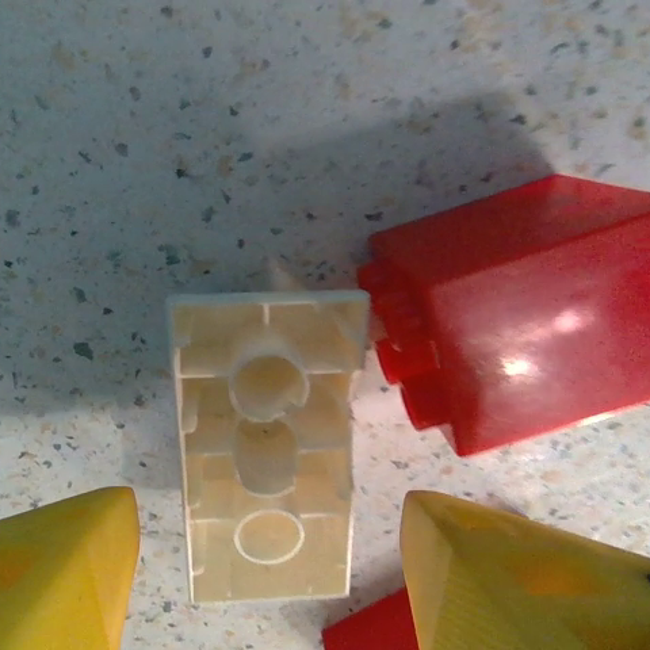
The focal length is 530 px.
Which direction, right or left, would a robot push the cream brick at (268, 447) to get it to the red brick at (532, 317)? right
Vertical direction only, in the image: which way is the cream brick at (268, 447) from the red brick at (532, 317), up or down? down
